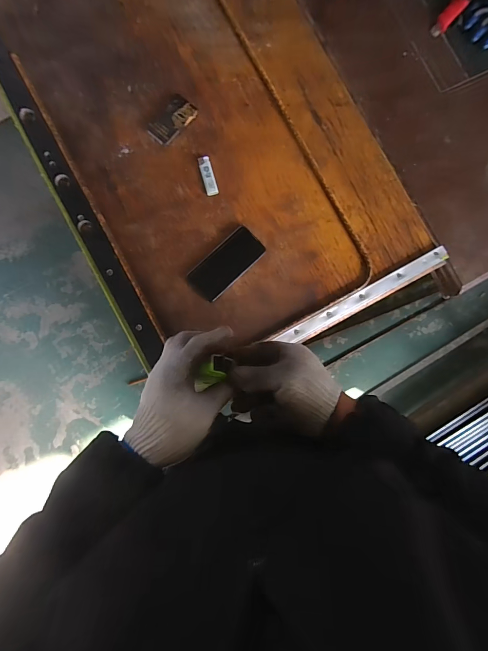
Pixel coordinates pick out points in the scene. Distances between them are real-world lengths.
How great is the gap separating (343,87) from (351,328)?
948 millimetres

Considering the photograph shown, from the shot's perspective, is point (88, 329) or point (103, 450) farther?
point (88, 329)

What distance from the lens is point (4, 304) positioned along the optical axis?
131.2 centimetres

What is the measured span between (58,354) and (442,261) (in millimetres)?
1359

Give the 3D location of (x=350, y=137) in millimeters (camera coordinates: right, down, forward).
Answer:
(232, -408, 708)

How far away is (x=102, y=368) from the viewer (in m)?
1.335

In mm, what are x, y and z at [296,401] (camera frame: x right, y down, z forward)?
(60, 88, 374)

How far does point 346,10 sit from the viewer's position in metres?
0.728

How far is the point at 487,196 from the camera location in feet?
2.398

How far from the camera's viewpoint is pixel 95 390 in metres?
1.318

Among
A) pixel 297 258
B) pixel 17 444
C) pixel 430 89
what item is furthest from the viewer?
pixel 17 444

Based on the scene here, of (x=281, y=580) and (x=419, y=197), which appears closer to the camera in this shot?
(x=281, y=580)

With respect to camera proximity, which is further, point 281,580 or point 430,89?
point 430,89

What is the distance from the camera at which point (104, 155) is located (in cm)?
65.8

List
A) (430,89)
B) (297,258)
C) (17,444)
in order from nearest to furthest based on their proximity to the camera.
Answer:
1. (297,258)
2. (430,89)
3. (17,444)

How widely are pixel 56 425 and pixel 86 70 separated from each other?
46.83 inches

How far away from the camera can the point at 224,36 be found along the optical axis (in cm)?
70.6

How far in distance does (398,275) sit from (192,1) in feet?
2.437

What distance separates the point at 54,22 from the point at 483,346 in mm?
1834

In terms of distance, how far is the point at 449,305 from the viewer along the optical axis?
151.4cm

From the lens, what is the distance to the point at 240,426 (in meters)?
0.382

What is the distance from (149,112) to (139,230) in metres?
0.255

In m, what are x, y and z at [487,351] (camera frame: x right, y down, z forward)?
(1.114, 0.119, 1.491)
